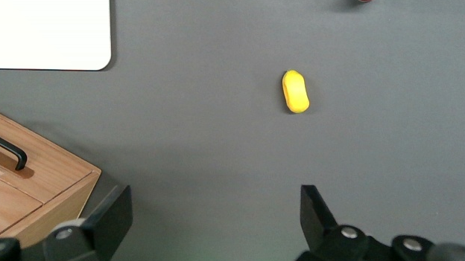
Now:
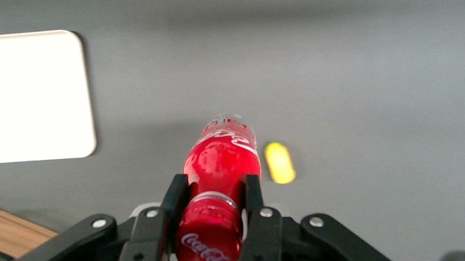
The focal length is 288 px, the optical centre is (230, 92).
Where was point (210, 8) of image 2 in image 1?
out of view
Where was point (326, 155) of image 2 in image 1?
[341, 93]
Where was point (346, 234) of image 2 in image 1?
on the gripper
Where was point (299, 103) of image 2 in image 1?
[320, 36]
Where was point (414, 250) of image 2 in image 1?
[421, 204]
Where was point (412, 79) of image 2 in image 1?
[437, 23]
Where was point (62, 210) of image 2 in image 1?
[69, 124]
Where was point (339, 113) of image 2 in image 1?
[359, 51]
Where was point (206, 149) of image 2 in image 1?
out of view
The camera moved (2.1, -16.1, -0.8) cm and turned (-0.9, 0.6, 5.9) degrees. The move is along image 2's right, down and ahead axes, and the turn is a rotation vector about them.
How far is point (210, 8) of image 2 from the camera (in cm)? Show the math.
In image 1: out of view, so can't triangulate
Depth: about 55.9 cm
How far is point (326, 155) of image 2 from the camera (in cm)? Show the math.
In image 1: (341, 93)
Lens distortion: small
Corrected for the turn = (341, 93) rotated by (0.9, -0.6, -5.9) degrees = (337, 77)
Disparity in y = 77 - 155 = -78 px
Pixels from centre = 77 - 92 = -15 px
Depth = (focal length * move down - pixels from centre * move ahead) / disparity = (288 * (-16.1) - (-15) * (-0.8)) / (-78) = (-4636.8 - 12) / (-78) = -4648.8 / (-78) = 59.6 cm
